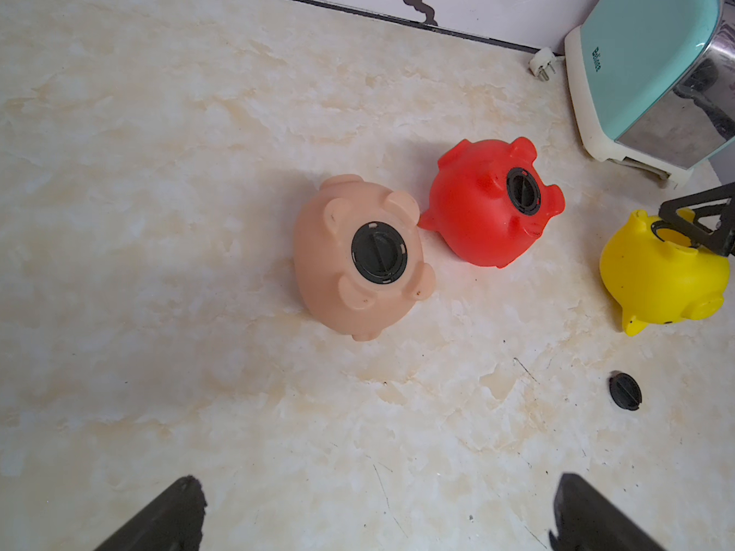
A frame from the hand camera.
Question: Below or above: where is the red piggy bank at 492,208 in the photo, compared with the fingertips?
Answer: above

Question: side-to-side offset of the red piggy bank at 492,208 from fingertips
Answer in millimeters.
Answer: 102 millimeters to the right

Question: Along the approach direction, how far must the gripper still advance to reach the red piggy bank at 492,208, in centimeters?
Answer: 25.4 centimeters

